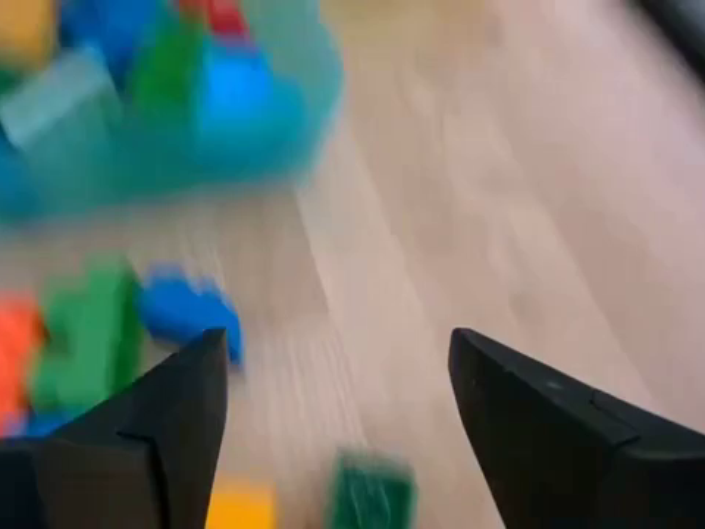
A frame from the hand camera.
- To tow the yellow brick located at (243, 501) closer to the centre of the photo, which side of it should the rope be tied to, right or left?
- Right.
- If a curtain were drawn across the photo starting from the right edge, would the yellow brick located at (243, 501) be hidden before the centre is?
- No.
